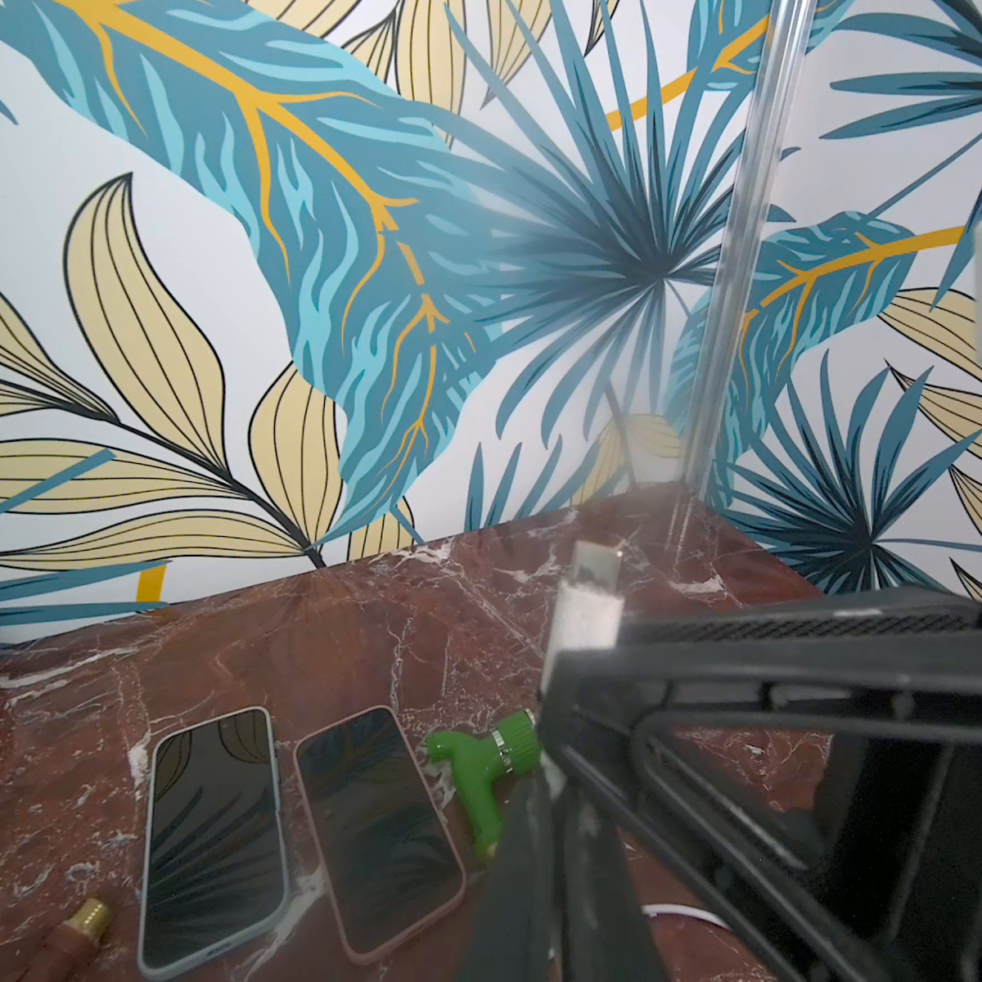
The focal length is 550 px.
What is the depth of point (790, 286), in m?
0.669
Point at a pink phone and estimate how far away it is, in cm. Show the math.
Pixel: (377, 828)
Opposite edges: (322, 730), (415, 933)
Apparent size = sqrt((415 - 322)^2 + (933 - 730)^2) = 223 px
Real size ≈ 14.6 cm
Depth = focal length * real size / apparent size = 550 * 14.6 / 223 = 36.0 cm
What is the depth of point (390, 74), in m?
0.449
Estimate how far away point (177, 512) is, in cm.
50.3
